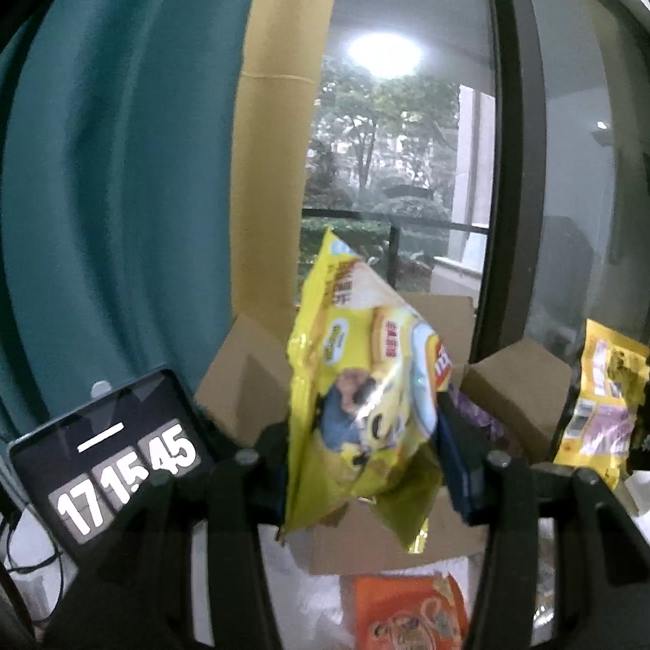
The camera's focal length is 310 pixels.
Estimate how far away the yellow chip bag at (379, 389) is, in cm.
10.1
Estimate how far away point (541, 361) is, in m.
0.418
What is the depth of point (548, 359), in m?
0.414
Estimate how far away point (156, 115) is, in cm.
16.2
